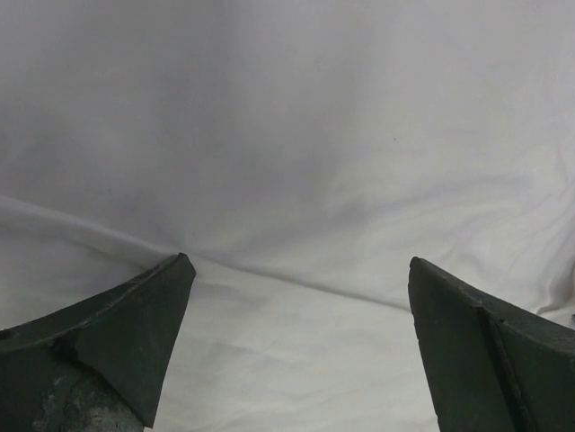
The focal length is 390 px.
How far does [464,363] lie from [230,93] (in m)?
0.111

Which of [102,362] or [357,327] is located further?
[357,327]

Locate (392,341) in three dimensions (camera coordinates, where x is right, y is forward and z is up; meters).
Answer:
(0.065, 0.239, -0.078)

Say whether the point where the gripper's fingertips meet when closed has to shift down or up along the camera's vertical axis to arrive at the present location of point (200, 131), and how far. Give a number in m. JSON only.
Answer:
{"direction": "up", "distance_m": 0.048}

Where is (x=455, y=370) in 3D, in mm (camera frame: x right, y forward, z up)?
(45, 103, -42)

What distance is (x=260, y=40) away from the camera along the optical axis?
136 mm

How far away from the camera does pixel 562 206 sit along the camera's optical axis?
0.294m

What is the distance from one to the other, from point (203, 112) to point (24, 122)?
0.052m

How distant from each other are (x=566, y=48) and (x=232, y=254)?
0.232 m

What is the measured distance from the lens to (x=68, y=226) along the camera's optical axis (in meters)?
0.126

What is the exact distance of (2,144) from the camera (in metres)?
0.111

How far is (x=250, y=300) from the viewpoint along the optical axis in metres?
0.174

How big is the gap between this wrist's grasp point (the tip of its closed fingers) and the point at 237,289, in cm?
3.4

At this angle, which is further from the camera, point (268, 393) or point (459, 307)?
point (268, 393)

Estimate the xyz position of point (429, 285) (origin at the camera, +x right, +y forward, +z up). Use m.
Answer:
(0.045, 0.123, -0.022)

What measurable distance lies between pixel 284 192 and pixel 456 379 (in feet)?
0.307

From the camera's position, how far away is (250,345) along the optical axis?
183 mm

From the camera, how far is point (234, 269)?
16.4cm

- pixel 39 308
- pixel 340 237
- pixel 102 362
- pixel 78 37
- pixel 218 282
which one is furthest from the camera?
pixel 340 237

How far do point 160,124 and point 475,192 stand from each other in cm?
18.5

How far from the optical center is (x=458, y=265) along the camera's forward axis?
247 mm

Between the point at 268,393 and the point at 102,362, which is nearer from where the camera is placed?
the point at 102,362

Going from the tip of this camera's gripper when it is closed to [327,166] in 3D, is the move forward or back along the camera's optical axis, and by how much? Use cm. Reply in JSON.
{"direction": "forward", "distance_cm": 2.0}

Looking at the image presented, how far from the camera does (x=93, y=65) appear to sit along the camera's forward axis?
0.376 ft

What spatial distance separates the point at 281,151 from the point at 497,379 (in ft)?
0.351

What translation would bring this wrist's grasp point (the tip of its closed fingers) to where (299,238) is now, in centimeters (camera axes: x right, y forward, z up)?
(0.2, 2.6, 0.8)

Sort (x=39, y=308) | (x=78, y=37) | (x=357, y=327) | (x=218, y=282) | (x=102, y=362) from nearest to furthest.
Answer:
(x=102, y=362)
(x=78, y=37)
(x=39, y=308)
(x=218, y=282)
(x=357, y=327)
